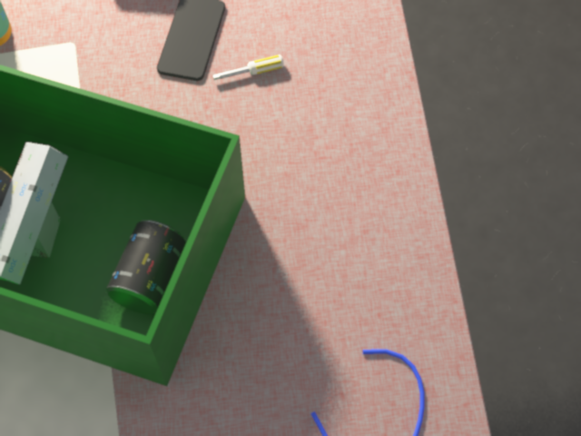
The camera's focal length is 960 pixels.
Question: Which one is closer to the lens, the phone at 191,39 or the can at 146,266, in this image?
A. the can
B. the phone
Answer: A

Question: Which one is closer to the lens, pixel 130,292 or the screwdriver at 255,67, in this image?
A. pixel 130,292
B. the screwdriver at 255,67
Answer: A

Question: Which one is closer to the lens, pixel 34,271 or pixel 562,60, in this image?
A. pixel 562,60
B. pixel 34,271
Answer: B

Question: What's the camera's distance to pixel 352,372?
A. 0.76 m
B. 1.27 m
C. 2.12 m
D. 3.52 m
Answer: B

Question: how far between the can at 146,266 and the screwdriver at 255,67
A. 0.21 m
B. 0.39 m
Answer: B

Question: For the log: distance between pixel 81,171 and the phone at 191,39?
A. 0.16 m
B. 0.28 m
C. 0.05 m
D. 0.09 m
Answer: B

